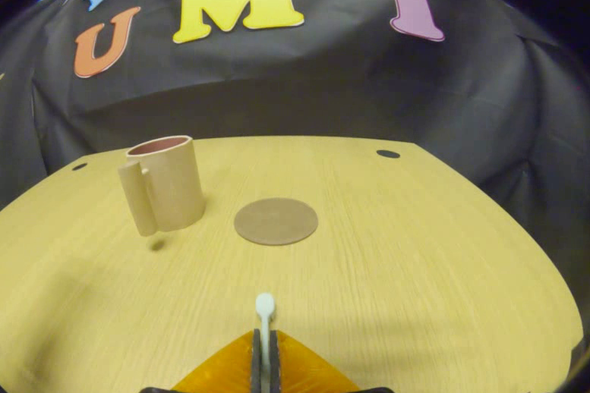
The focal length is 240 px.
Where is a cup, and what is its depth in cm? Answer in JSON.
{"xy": [157, 174], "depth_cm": 21.6}
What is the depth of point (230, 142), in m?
0.588
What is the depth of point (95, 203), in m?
0.336
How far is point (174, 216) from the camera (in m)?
0.250
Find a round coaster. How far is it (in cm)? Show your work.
Position in the image: (276, 221)
Opposite edges: (235, 221), (317, 221)
Apparent size = 317 - 235 = 82 px
True size ≈ 9.0 cm
Distance from the camera = focal length * true size / apparent size = 240 * 9.0 / 82 = 26.3 cm
